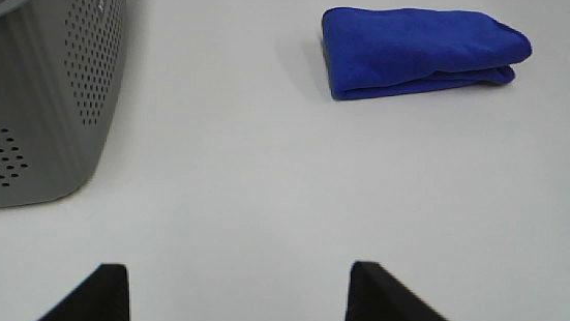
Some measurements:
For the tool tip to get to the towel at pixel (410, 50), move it 17.0cm right, 0.1cm up and 39.0cm forward.
